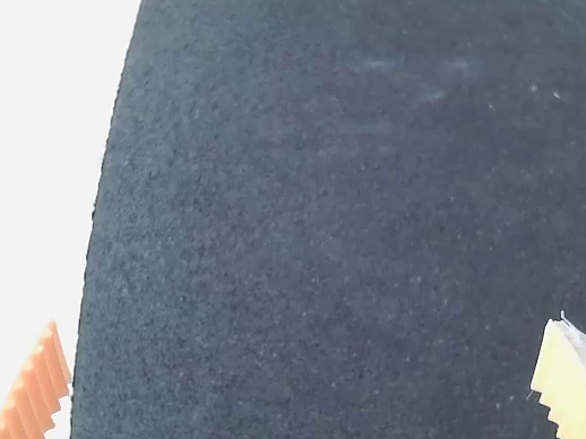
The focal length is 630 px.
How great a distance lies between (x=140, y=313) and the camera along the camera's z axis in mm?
353

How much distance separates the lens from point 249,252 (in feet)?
1.179

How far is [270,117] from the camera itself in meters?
0.397

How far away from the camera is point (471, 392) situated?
30.9 centimetres

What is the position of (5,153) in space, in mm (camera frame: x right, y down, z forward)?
(-225, -53, 436)

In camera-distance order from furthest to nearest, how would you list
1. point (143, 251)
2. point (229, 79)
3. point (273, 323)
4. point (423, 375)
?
point (229, 79)
point (143, 251)
point (273, 323)
point (423, 375)

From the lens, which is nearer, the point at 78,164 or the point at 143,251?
the point at 143,251

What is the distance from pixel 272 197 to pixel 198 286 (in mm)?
69

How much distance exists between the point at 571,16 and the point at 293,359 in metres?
0.320

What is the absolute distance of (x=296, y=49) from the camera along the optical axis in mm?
419

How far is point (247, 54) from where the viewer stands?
422mm

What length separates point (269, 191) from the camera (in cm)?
37.4

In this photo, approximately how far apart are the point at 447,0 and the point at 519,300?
0.751 feet

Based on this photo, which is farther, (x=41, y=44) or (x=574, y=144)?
(x=41, y=44)

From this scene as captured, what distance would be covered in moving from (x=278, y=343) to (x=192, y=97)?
0.587 ft

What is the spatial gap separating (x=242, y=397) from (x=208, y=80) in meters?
0.214

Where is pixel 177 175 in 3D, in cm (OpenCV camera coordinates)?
(-7.3, -2.8, 38.8)

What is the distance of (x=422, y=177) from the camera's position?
1.197ft

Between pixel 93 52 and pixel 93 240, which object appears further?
pixel 93 52

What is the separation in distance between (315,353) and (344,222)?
0.078 m

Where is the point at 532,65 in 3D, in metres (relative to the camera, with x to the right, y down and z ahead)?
(0.163, -0.107, 0.389)

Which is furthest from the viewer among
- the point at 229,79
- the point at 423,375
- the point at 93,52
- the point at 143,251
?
the point at 93,52

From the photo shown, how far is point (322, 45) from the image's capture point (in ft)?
1.368
